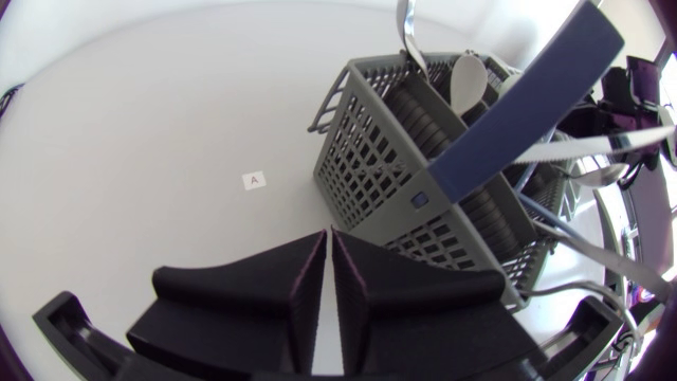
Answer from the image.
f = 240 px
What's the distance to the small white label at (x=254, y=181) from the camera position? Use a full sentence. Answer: From the viewpoint of this photo, the small white label at (x=254, y=181) is 19.5 centimetres away.
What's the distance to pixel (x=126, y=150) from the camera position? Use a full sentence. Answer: From the viewpoint of this photo, pixel (x=126, y=150) is 17.3 centimetres away.
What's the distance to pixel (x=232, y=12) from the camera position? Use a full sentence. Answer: From the viewpoint of this photo, pixel (x=232, y=12) is 32.8 centimetres away.
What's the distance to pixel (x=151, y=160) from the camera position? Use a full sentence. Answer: From the viewpoint of this photo, pixel (x=151, y=160) is 17.7 centimetres away.
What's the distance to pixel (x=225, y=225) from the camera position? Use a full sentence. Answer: From the viewpoint of this photo, pixel (x=225, y=225) is 17.1 centimetres away.
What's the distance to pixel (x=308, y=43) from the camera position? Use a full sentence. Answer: From the viewpoint of this photo, pixel (x=308, y=43) is 31.6 centimetres away.
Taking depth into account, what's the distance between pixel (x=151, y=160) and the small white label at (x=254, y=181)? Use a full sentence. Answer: In the real scene, pixel (x=151, y=160) and the small white label at (x=254, y=181) are separated by 10.3 centimetres, point to point.
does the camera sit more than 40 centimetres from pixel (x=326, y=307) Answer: No
